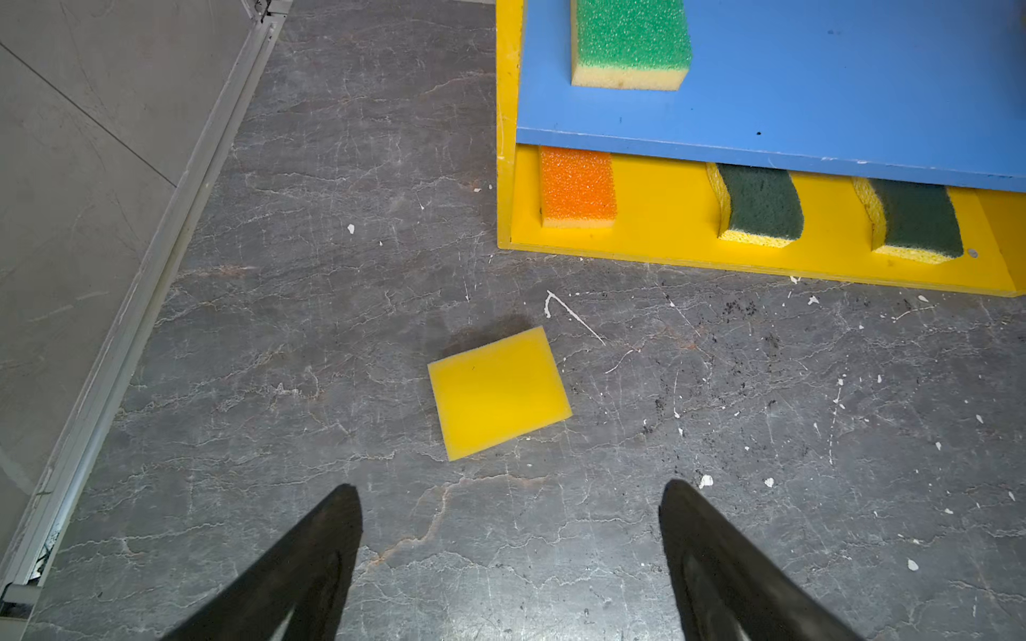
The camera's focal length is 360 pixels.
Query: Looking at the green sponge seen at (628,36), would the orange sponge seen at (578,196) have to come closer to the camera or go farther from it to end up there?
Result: closer
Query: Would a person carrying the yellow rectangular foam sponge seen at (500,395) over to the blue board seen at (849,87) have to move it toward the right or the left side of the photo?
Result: right
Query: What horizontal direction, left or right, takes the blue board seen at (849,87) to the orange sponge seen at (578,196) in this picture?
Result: left
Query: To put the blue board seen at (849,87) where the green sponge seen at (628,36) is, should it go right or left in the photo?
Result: left
